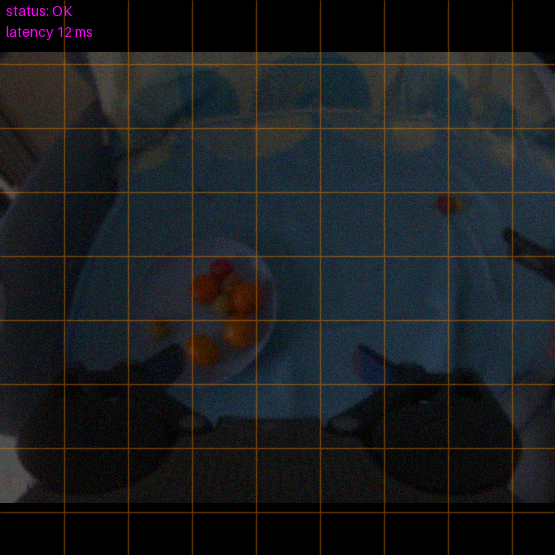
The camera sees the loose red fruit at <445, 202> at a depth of 33.1 centimetres.
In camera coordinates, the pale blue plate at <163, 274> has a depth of 33.5 centimetres.
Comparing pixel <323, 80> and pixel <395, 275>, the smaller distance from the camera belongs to pixel <395, 275>.
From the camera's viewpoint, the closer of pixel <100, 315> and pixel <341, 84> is pixel <100, 315>.
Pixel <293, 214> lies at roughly 37.0 centimetres from the camera.
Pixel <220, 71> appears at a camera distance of 38.6 centimetres.
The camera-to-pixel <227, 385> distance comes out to 27.3 centimetres.
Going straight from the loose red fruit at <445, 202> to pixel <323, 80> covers 35.8 centimetres.
